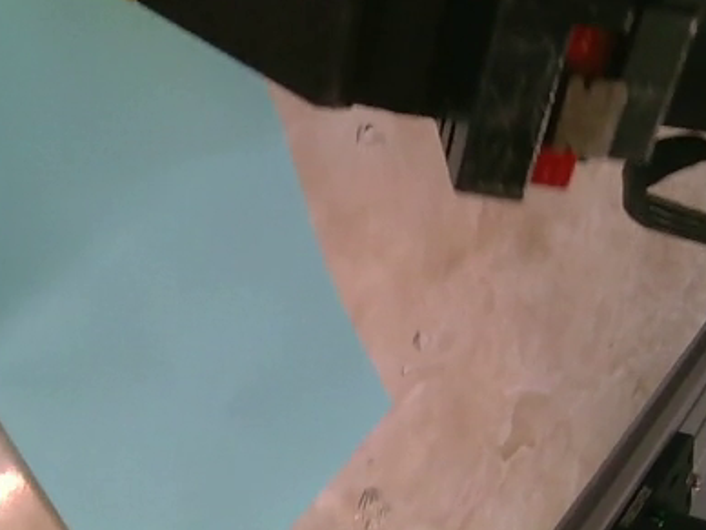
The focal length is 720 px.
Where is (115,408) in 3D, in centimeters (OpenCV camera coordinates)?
(-5.1, 3.1, 14.6)

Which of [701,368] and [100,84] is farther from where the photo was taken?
[701,368]

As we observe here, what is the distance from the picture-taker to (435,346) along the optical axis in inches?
9.83

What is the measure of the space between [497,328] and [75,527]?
0.19 m

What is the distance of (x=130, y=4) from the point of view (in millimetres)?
142

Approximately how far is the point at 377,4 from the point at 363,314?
13.1 cm

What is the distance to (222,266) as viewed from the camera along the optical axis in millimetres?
168

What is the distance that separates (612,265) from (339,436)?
219 mm

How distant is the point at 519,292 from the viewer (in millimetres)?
297

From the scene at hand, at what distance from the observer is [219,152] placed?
164mm

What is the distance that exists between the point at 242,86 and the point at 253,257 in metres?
0.04

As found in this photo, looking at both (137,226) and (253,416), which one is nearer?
(137,226)

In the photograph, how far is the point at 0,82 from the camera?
0.400 ft

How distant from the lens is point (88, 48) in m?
0.14

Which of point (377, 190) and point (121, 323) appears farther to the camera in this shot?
point (377, 190)

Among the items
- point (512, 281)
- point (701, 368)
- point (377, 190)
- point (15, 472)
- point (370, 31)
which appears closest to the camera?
point (370, 31)

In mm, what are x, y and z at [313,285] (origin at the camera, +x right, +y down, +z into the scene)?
(-11, 6, 195)

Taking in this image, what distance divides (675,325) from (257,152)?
0.39 metres

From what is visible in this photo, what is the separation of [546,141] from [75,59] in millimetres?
91

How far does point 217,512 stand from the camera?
17.3cm

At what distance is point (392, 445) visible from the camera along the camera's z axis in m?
0.23

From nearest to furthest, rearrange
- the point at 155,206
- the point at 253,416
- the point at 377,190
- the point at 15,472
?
the point at 15,472 → the point at 155,206 → the point at 253,416 → the point at 377,190

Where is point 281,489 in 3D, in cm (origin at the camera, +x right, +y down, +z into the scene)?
(-2.0, 6.1, 19.2)
